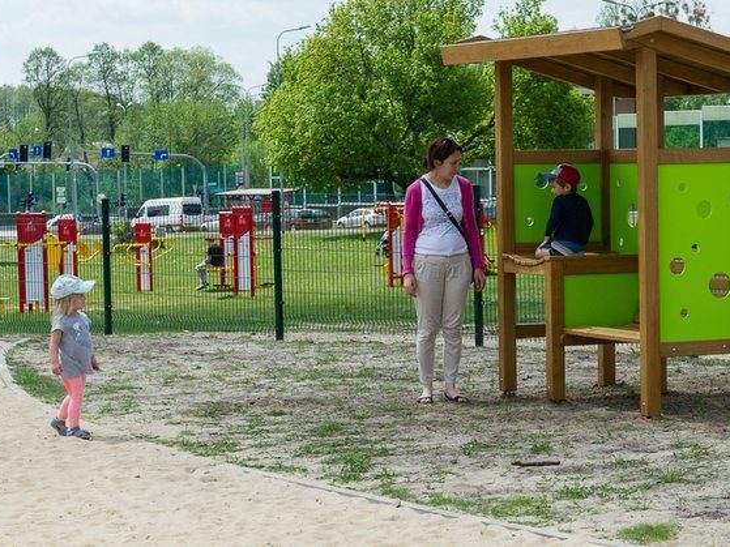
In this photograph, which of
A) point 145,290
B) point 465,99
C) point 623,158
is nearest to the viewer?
point 623,158

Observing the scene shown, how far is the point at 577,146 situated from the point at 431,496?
156 ft

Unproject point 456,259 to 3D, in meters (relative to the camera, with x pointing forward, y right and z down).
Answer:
(10.98, 0.65, -0.10)

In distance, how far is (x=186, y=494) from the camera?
8183 millimetres

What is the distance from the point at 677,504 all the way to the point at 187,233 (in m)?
22.9

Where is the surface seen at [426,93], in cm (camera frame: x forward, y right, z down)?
(5380, 213, -625)

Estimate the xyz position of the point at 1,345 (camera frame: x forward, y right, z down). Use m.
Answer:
(17.06, -3.99, 0.79)

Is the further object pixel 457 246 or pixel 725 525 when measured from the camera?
pixel 457 246

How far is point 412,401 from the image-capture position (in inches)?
449

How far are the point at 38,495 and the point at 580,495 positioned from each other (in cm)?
288

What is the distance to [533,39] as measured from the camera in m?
10.6

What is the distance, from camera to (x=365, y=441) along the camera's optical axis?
971 cm

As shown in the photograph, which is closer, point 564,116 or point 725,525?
point 725,525

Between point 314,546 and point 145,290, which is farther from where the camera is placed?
point 145,290

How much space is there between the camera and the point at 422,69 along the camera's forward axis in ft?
176

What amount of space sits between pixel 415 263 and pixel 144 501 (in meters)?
3.59

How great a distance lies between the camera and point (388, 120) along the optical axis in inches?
2084

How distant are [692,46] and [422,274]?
2.45 m

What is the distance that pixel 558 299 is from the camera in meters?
10.9

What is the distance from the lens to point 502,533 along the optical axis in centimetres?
690

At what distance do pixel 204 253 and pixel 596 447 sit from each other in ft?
63.6

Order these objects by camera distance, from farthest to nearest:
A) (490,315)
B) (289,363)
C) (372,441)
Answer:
(490,315) > (289,363) > (372,441)

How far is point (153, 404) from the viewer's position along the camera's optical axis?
38.9 ft
